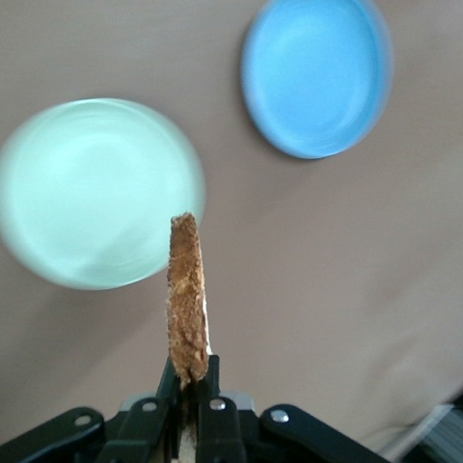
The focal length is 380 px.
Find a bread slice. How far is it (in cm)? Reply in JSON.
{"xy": [187, 315], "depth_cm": 14.4}
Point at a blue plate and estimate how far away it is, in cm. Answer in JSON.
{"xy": [317, 67], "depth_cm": 46.2}
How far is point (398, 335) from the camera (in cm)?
65.1
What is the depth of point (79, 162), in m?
0.39
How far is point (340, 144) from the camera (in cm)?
48.9
